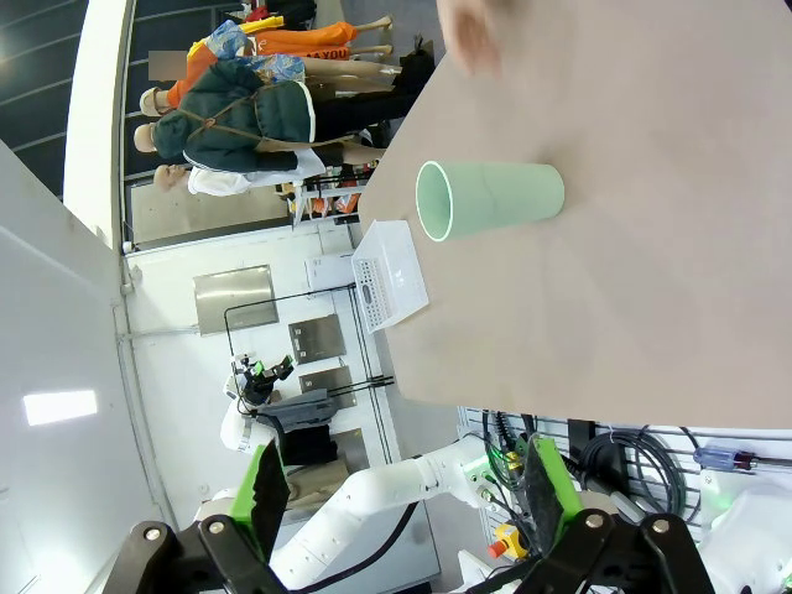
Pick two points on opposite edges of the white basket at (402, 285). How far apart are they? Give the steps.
Actual span: about 23.6 cm
Edge pixels: (373, 223), (399, 320)
Span in pixels = sqrt((399 - 373)^2 + (320 - 223)^2) = 100 px
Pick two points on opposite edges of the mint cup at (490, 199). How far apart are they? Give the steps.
Actual span: about 7.0 cm
Edge pixels: (490, 163), (490, 228)
Span in pixels = 228 - 163 = 65 px
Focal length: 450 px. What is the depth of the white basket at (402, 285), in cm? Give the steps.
Distance from the camera = focal length * actual span / span in pixels = 450 * 23.6 / 100 = 106.2 cm
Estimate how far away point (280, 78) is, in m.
2.040
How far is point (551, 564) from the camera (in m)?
0.080
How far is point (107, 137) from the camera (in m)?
3.455
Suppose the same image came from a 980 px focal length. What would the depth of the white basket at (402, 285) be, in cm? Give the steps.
Distance from the camera = focal length * actual span / span in pixels = 980 * 23.6 / 100 = 231.3 cm
